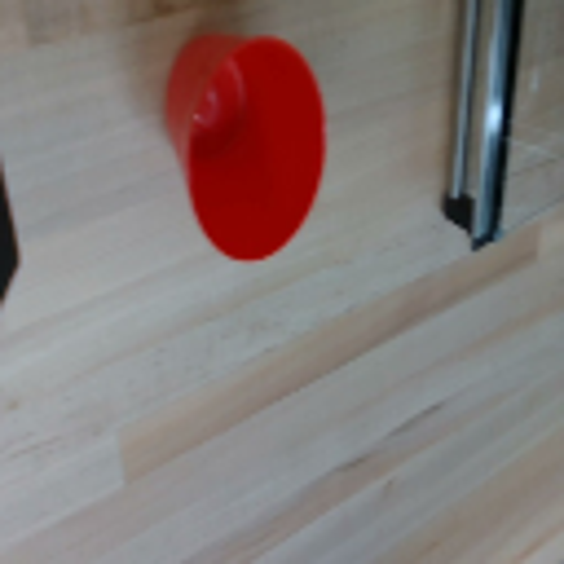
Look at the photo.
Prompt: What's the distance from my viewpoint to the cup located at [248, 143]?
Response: 325 millimeters

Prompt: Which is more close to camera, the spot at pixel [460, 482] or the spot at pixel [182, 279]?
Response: The spot at pixel [182, 279]

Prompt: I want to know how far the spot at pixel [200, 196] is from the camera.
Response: 294 millimeters

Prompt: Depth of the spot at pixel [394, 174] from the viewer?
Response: 413 millimeters

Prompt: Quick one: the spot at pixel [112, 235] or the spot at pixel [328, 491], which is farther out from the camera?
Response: The spot at pixel [328, 491]

